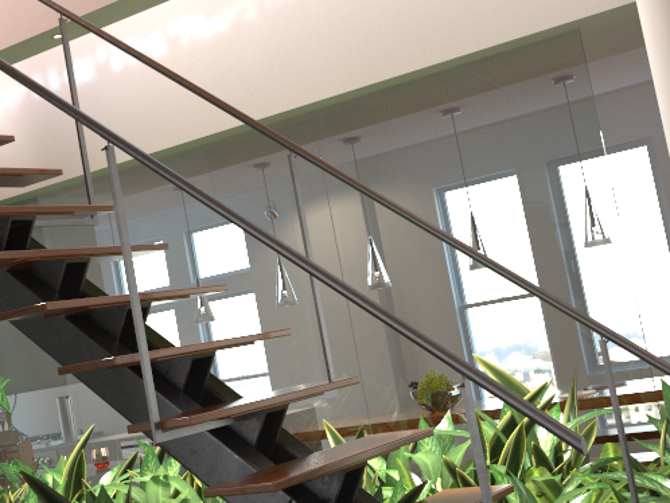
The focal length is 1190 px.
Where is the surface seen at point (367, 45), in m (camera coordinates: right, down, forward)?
(0.13, -0.83, 4.82)

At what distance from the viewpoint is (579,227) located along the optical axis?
4.56 m

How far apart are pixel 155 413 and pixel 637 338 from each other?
2274mm

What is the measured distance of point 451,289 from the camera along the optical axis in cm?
483

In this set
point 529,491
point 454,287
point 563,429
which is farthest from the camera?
point 454,287

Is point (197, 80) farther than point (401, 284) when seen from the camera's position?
Yes

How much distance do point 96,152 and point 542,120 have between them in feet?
7.08

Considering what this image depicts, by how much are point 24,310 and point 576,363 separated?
234cm

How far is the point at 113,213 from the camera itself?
18.9ft

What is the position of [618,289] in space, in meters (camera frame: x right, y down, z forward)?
(1.03, 0.14, 4.49)

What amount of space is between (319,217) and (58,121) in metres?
1.49

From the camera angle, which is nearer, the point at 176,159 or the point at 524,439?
the point at 524,439

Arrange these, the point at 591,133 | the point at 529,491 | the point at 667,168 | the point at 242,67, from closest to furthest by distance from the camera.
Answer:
the point at 529,491
the point at 591,133
the point at 242,67
the point at 667,168

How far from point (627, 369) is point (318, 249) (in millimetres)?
1387

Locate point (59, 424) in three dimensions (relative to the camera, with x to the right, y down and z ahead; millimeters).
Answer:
(-1399, 881, 5991)

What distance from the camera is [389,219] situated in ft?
16.3

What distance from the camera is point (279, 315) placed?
207 inches

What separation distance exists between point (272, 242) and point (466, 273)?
2337 millimetres

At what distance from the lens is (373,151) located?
4.99 meters

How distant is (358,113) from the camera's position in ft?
16.5

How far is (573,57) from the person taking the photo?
4538mm

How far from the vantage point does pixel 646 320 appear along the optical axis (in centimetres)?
920
